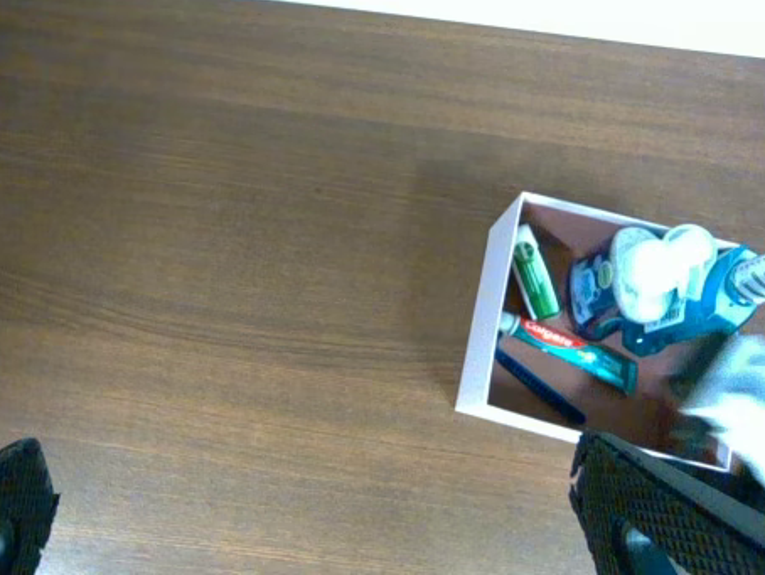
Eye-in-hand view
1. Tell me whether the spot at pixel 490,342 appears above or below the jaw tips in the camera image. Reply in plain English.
In the camera image, the spot at pixel 490,342 is above the jaw tips.
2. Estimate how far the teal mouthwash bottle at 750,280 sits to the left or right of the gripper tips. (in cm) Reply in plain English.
The arm's lateral step to align the jaws with the teal mouthwash bottle at 750,280 is 30.0 cm right.
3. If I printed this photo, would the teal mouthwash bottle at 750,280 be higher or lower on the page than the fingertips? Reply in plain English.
The teal mouthwash bottle at 750,280 is higher in the photo.
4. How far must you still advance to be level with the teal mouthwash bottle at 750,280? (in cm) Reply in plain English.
Looking down the gripper's axis, the fingertips are behind the teal mouthwash bottle at 750,280 by 26.9 cm.
